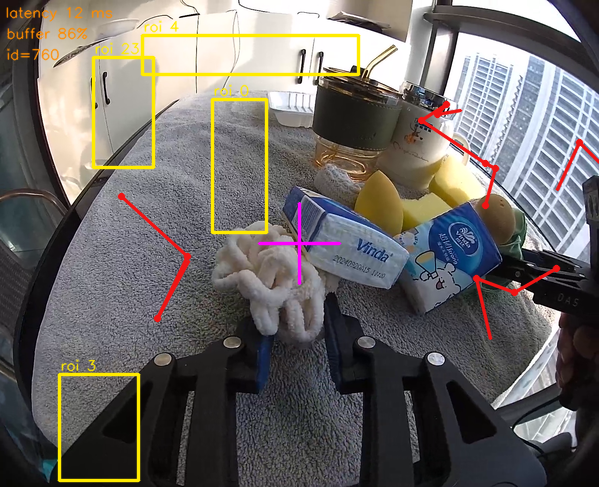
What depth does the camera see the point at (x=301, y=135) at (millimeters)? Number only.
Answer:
319
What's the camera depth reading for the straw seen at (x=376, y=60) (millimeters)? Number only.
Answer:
171
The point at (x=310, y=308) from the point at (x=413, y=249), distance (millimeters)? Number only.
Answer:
77
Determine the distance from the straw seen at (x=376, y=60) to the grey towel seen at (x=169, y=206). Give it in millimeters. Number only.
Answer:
244
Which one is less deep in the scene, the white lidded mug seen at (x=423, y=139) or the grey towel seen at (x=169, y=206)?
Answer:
grey towel
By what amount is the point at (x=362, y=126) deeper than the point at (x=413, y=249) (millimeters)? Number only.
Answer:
59
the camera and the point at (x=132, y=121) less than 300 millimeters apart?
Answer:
No.
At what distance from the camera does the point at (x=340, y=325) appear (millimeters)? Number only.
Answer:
89
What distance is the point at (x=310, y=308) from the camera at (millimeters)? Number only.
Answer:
96
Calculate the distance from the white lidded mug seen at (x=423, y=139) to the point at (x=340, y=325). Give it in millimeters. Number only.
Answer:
221
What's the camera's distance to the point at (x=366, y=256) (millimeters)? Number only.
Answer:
106
